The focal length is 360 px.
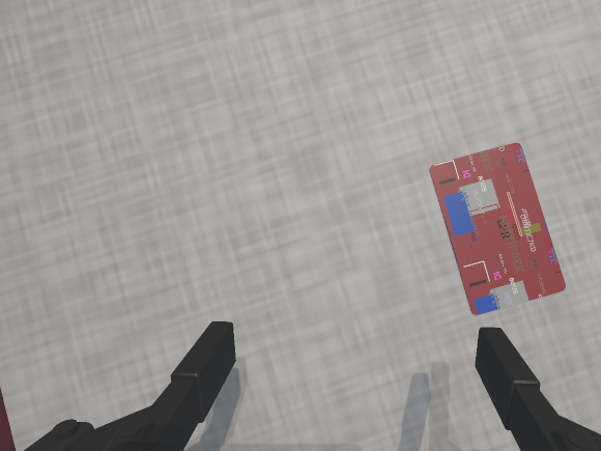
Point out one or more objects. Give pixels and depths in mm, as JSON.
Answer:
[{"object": "card", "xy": [496, 228], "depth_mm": 183}]

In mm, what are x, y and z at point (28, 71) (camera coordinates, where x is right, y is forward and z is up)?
(-152, 230, 88)

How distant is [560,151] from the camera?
0.18m

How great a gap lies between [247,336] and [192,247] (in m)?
0.06

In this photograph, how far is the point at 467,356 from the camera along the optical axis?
181mm

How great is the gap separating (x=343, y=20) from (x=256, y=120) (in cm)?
7.8

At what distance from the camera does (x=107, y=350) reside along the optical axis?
0.21m

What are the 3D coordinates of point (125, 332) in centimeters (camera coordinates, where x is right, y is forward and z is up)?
(-9.1, 20.9, -5.7)

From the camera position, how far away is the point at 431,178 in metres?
0.19

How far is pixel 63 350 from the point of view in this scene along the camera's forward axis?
21.3cm

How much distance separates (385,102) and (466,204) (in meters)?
0.07

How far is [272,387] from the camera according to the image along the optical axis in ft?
0.64

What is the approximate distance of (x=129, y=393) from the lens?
206 mm

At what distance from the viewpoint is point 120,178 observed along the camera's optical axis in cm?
21.7
